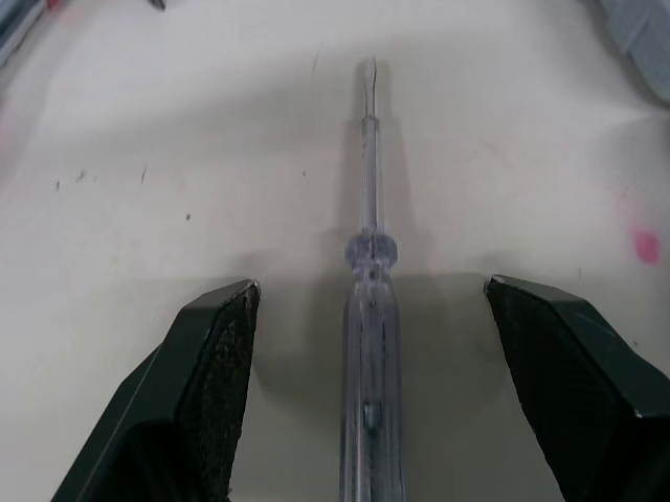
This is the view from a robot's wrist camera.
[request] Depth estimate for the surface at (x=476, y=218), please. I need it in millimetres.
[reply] Roughly 109 millimetres
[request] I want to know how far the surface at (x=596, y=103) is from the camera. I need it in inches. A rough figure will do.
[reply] Roughly 5 inches
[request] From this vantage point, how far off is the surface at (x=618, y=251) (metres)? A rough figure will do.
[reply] Roughly 0.10 metres
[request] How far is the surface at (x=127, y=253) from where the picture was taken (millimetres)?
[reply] Roughly 113 millimetres
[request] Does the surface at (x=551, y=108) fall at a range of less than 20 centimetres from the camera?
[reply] Yes
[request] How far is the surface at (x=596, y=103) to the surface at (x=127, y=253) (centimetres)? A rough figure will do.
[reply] Roughly 14 centimetres
